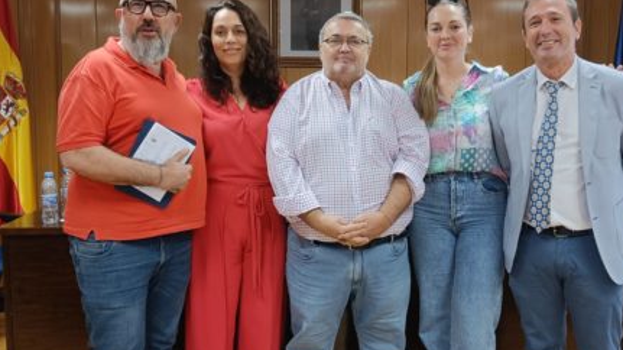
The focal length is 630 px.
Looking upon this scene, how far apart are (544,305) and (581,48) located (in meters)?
3.54

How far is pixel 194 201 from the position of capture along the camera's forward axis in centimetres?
207

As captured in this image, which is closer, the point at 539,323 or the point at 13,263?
the point at 539,323

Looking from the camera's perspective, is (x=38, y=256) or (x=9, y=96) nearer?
(x=38, y=256)

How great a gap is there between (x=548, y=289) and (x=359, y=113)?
0.86 metres

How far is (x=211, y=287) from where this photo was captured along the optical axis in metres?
2.21

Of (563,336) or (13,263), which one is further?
(13,263)

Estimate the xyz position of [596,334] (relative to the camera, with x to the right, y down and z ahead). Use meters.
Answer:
(0.92, 0.52, 2.00)

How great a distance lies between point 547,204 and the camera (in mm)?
1996

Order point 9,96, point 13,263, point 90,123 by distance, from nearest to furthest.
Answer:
point 90,123 < point 13,263 < point 9,96

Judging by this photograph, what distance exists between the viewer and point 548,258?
2002mm

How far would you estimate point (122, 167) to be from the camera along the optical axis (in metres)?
1.89

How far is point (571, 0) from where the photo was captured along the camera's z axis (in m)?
1.94

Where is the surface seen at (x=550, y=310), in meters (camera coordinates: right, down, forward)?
(0.80, 0.46, 2.09)

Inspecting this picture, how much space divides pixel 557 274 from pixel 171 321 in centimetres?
130

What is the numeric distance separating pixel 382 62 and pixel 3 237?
3.23 metres

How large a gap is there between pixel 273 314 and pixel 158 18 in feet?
3.52

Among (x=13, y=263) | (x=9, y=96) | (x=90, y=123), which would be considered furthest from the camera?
(x=9, y=96)

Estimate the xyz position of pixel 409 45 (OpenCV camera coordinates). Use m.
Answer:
(0.79, -1.04, 5.01)

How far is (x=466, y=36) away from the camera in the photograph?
2101 mm

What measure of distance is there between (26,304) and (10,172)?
6.34ft

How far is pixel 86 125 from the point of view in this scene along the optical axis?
189 centimetres

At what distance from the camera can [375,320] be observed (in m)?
2.09
